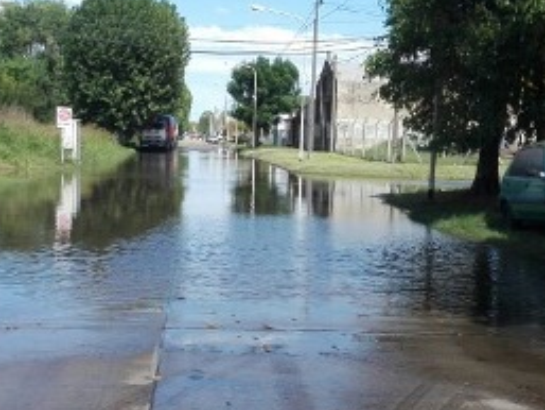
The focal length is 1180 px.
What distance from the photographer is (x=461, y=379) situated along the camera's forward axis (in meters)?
8.61

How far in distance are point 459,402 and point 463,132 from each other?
1860cm

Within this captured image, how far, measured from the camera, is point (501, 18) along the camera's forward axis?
2022cm

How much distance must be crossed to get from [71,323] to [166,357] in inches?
72.0

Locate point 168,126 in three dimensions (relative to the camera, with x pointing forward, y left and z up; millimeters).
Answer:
(78109, 6883, 5181)

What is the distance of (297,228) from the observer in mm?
21834

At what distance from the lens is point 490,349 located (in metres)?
9.92

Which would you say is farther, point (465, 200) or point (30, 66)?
point (30, 66)

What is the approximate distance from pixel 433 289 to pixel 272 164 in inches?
1803

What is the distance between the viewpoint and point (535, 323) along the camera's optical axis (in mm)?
11261

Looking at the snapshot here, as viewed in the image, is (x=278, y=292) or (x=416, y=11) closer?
(x=278, y=292)

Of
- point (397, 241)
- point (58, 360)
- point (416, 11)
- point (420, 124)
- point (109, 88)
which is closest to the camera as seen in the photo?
point (58, 360)

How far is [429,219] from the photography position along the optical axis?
24.1 metres

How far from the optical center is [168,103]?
7298 cm

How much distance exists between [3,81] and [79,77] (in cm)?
644

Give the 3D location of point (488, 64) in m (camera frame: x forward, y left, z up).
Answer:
(21.68, -3.93, 2.54)

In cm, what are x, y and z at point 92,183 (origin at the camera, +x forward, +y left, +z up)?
(3681, 564, 66)

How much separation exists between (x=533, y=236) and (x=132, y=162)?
4078 centimetres

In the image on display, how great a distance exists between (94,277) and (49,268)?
967 millimetres

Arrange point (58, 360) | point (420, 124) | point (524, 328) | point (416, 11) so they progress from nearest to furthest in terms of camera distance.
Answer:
point (58, 360) < point (524, 328) < point (416, 11) < point (420, 124)

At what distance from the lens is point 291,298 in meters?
12.6

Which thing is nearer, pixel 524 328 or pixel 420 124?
pixel 524 328

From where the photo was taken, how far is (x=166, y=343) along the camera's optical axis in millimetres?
9813
